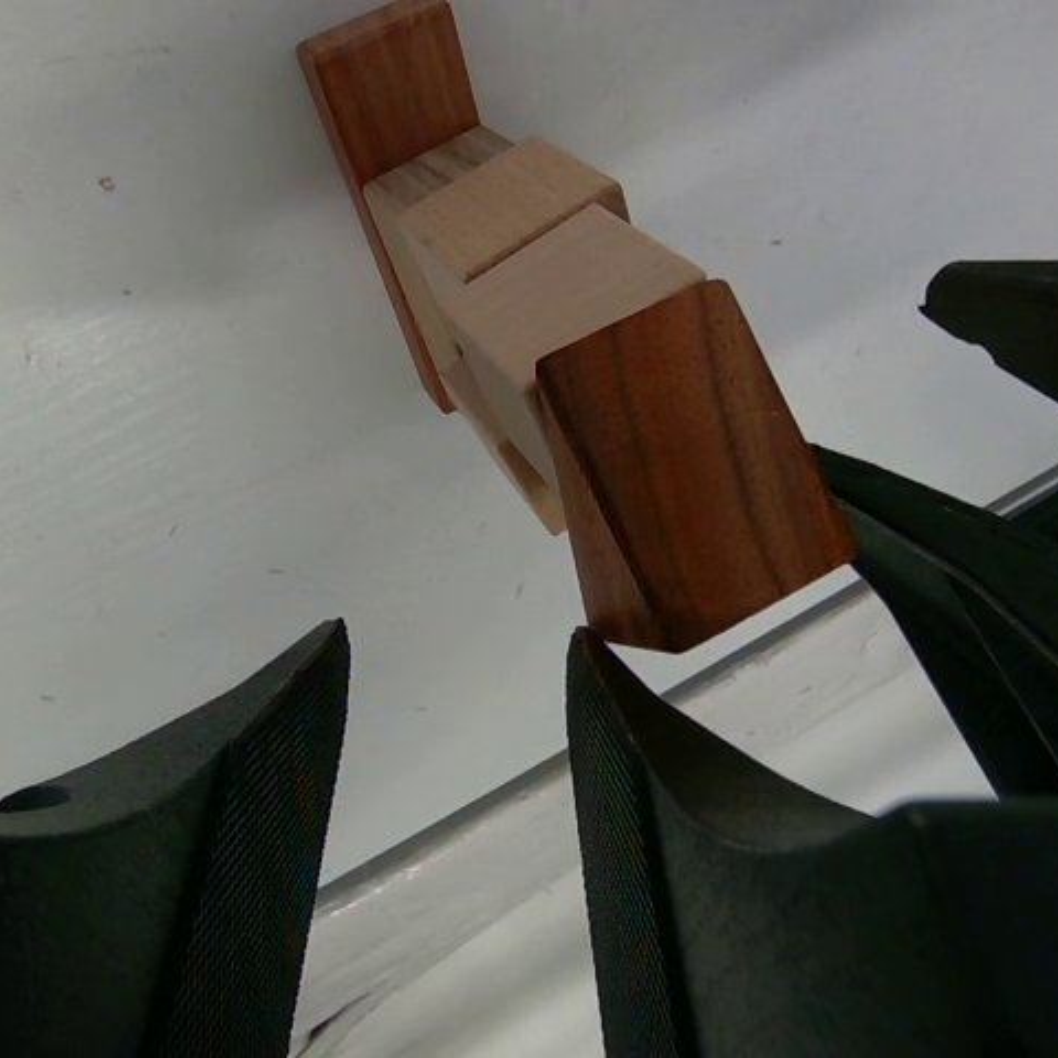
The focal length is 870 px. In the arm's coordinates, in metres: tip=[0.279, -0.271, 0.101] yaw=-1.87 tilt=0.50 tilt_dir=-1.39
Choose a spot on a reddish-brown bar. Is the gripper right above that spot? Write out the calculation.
Reddish-brown bar: pixel (393, 89)
Where the gripper would land: (301, 395)
Gap right in the picture ≈ 0.023 m
Gap up in the picture ≈ 0.071 m
Picture right, in the arm's axes = (cos(yaw), sin(yaw)) = (cos(-1.87), sin(-1.87)) = (-0.295, -0.956)
Picture up, in the arm's axes = (-sin(yaw), cos(yaw)) = (0.956, -0.295)
Move = gap right × picture right + gap up × picture up = 0.023 × (-0.295, -0.956) + 0.071 × (0.956, -0.295) = (0.061, -0.043) m
New position = tip + move = (0.279, -0.271) + (0.061, -0.043) = (0.340, -0.314) m
Distance to move = √(0.061² + (-0.043)²) = 0.075 m
Lined up (within 0.02 m)? 0.075 ≥ 0.02, so no
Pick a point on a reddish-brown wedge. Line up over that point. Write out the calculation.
Reddish-brown wedge: pixel (686, 463)
Where the gripper would land: (301, 395)
Gap right in the picture ≈ 0.023 m
Gap up in the picture ≈ 0.044 m (measured parallel to the ground, though from here the point appears below the landing spot)
Picture right, in the arm's axes = (cos(yaw), sin(yaw)) = (cos(-1.87), sin(-1.87)) = (-0.295, -0.956)
Picture up, in the arm's axes = (-sin(yaw), cos(yaw)) = (0.956, -0.295)
Move = gap right × picture right + gap up × picture up = 0.023 × (-0.295, -0.956) + 0.044 × (0.956, -0.295) = (0.035, -0.035) m
New position = tip + move = (0.279, -0.271) + (0.035, -0.035) = (0.314, -0.306) m
Distance to move = √(0.035² + (-0.035)²) = 0.049 m
Lined up already (within 0.02 m)? 0.049 ≥ 0.02, so no
